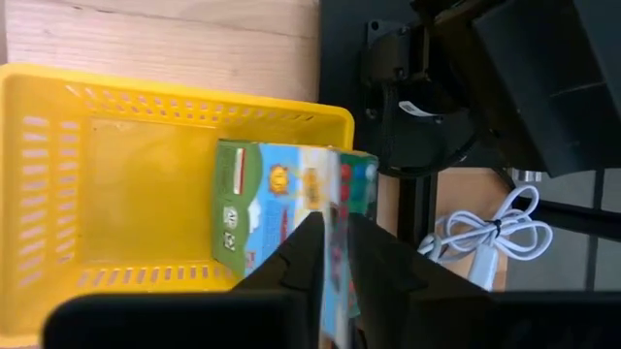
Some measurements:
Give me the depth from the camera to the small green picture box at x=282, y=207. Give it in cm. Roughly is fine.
13 cm

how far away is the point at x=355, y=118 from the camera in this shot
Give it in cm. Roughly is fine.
20 cm

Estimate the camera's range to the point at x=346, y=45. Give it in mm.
199 mm

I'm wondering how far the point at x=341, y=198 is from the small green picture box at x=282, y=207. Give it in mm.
28 mm

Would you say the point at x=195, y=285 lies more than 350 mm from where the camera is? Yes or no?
No

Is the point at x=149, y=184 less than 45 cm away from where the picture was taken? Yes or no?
Yes

